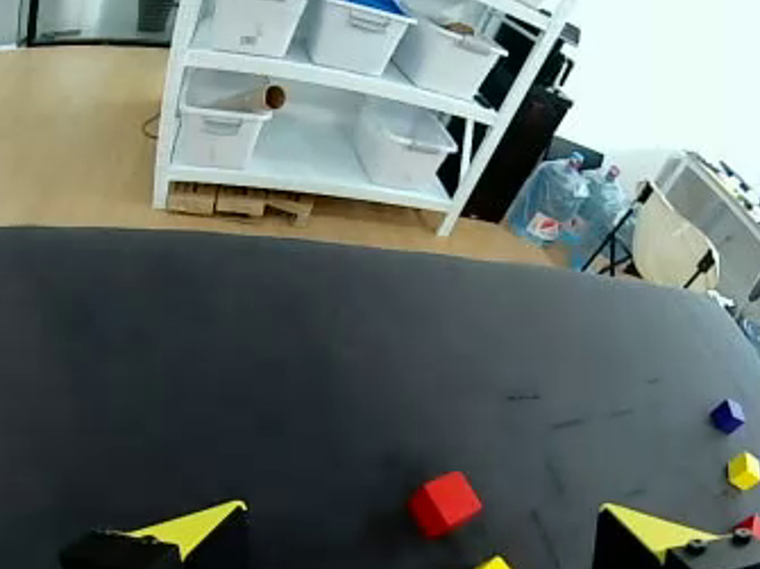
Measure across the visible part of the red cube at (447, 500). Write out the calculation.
Actual size ≈ 3.9 cm
Edges: (417, 520), (469, 487)
Apparent size = √((469 − 417)² + (520 − 487)²) = 62 px
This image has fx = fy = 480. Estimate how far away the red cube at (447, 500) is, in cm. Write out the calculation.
Depth = focal length × actual size ÷ apparent size = 480 × 3.9 ÷ 62 = 30.2 cm
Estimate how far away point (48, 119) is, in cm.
141.7
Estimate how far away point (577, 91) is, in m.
2.167
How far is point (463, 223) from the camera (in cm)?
203.8
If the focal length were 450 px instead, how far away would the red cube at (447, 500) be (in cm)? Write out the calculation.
Depth = focal length × actual size ÷ apparent size = 450 × 3.9 ÷ 62 = 28.3 cm
